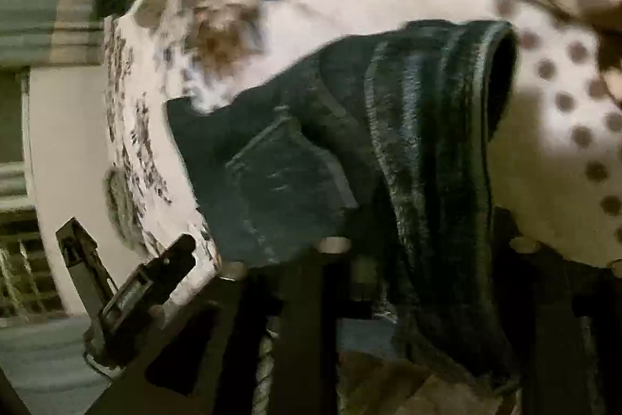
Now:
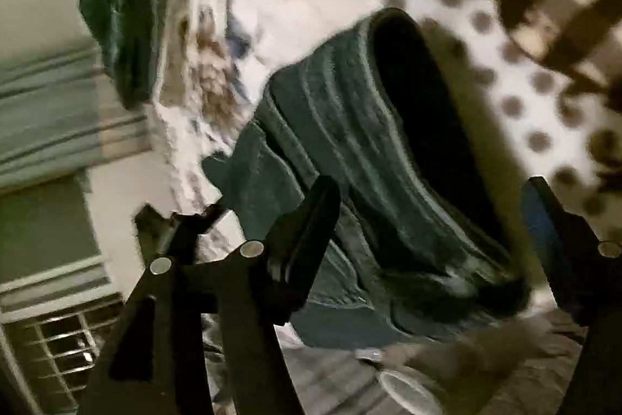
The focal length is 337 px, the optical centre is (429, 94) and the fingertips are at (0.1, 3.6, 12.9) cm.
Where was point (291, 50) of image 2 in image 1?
[357, 11]
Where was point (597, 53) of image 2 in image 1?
out of view
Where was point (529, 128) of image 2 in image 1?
[590, 158]
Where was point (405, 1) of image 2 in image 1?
[515, 8]
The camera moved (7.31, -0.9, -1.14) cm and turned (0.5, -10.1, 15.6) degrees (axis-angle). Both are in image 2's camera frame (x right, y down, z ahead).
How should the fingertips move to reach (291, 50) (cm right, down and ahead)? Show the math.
Match in image 1: (357, 11)
Lens distortion: small
Corrected for the turn = (357, 11) rotated by (-0.5, 10.1, -15.6) degrees = (398, 30)
Shift in x = 398 - 291 = 107 px
Pixels from centre = 398 - 429 = -31 px
Depth = (focal length · move right - pixels from centre · move ahead) / shift = (337 · 7.31 - (-31) · (-1.14)) / 107 = (2463.47 - 35.34) / 107 = 2428.13 / 107 = 22.7 cm
Right of the camera ≈ -9.9 cm
Down from the camera ≈ -3.2 cm
From the fingertips = (right, down, depth) - fingertips = (-9.9, -3.2, 22.7) - (0.1, 3.6, 12.9) = (-10.0, -6.8, 9.8) cm
Would the fingertips close on that exact spot? no
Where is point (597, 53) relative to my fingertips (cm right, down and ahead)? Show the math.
Match in image 1: out of view, so can't triangulate
Depth by eye ≈ 13.1 cm
Right of the camera ≈ 7.2 cm
Down from the camera ≈ -1.8 cm
From the fingertips = (right, down, depth) - fingertips = (7.2, -1.8, 13.1) - (0.1, 3.6, 12.9) = (7.1, -5.4, 0.2) cm
Would the fingertips close on that exact spot? no
